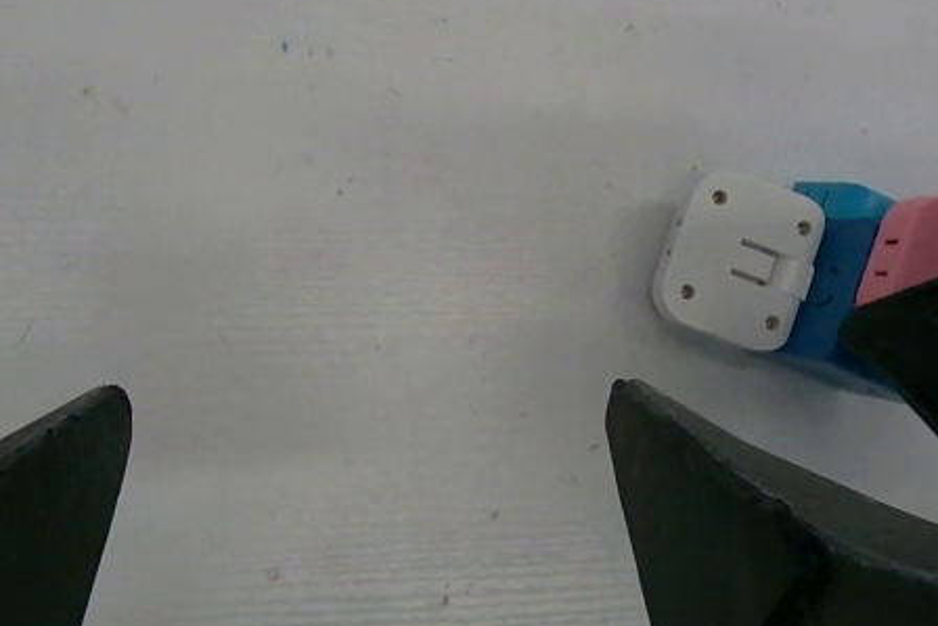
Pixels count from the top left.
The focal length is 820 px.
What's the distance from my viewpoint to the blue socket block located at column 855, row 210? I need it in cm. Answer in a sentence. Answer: The estimated depth of the blue socket block located at column 855, row 210 from the camera is 31.6cm.
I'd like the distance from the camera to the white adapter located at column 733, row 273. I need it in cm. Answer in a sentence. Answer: The depth of the white adapter located at column 733, row 273 is 32.3cm.
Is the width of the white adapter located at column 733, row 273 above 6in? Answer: nope
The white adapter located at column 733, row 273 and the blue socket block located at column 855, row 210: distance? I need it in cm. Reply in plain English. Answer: Straight-line distance, the white adapter located at column 733, row 273 to the blue socket block located at column 855, row 210: 5.2cm.
